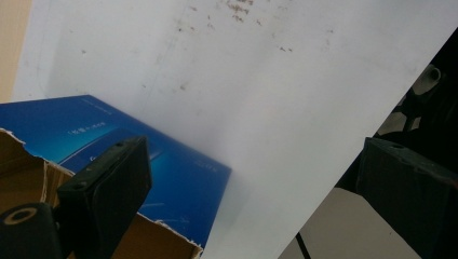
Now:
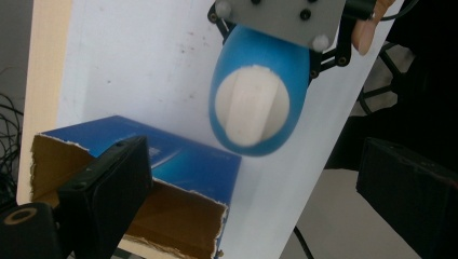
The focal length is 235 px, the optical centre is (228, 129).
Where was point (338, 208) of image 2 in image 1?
[321, 222]
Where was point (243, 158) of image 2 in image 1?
[234, 170]
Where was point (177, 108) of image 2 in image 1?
[163, 99]
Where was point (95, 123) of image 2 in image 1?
[54, 102]
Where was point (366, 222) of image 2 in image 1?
[346, 240]
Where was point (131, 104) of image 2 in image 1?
[107, 84]
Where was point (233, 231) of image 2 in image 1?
[208, 250]
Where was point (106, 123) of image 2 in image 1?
[69, 104]
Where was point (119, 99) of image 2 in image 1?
[93, 76]
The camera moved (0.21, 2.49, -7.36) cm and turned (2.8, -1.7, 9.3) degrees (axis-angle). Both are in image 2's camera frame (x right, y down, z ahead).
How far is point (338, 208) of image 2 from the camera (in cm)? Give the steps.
Same point in image 1: (321, 222)
Lens distortion: small
Corrected for the turn = (321, 222) rotated by (-2.8, 1.7, -9.3) degrees = (346, 219)
Disparity in y = 219 - 208 = 11 px
Pixels from centre = 219 - 129 = 90 px
Depth = (focal length * move down - pixels from centre * move ahead) / disparity = (235 * 2.49 - 90 * (-7.36)) / 11 = (585.15 - (-662.4)) / 11 = 1247.55 / 11 = 113.4 cm
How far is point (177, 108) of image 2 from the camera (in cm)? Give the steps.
Same point in image 1: (163, 99)
Lens distortion: small
Corrected for the turn = (163, 99) rotated by (-2.8, 1.7, -9.3) degrees = (168, 121)
Disparity in y = 121 - 108 = 13 px
Pixels from centre = 121 - 129 = -8 px
Depth = (focal length * move down - pixels from centre * move ahead) / disparity = (235 * 2.49 - (-8) * (-7.36)) / 13 = (585.15 - 58.88) / 13 = 526.27 / 13 = 40.5 cm
